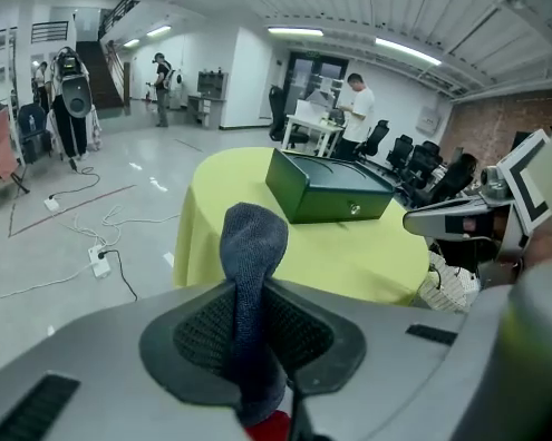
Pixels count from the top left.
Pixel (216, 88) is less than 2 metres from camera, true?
no
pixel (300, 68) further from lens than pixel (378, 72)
yes
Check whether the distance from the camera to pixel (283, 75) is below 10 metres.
yes
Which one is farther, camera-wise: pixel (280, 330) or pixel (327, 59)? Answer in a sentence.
As for pixel (280, 330) and pixel (327, 59), the farther away is pixel (327, 59).
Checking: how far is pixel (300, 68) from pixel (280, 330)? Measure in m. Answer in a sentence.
Pixel (280, 330) lies at a distance from pixel (300, 68) of about 6.62 metres.
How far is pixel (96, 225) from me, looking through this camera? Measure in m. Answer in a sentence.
In camera coordinates, pixel (96, 225) has a depth of 0.81 metres.
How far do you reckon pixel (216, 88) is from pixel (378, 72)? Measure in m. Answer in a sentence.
A straight line from pixel (216, 88) to pixel (378, 72) would be 4.52 metres long.
